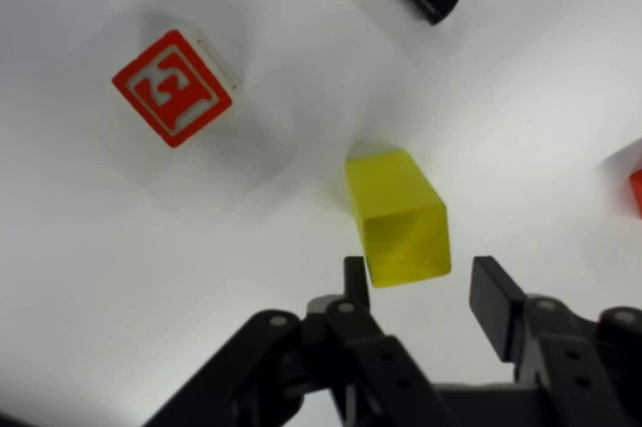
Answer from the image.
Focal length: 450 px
In the wrist camera image, does the block at (399, 211) need to be moved right or left to be at the lettered cube at (177, 83)?
A. left
B. right
A
The direction from the block at (399, 211) to the lettered cube at (177, 83) in the image: down or up?
A. down
B. up
B
Quick one: the block at (399, 211) narrower than 4.5 cm?
A. No
B. Yes
B
